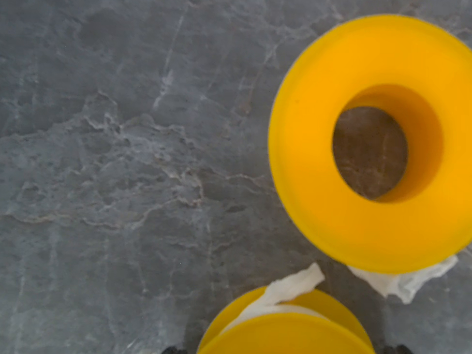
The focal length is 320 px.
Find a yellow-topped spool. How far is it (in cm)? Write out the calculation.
Pixel: (391, 63)
Opposite edges: (361, 268), (417, 19)
Size in pixels = sqrt((417 - 361)^2 + (268 - 19)^2) = 255 px
Real size: about 5.8 cm
Distance = focal length * real size / size in pixels = 320 * 5.8 / 255 = 7.3 cm
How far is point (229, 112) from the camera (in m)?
0.102
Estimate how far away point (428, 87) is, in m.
0.079
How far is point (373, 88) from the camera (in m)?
0.081
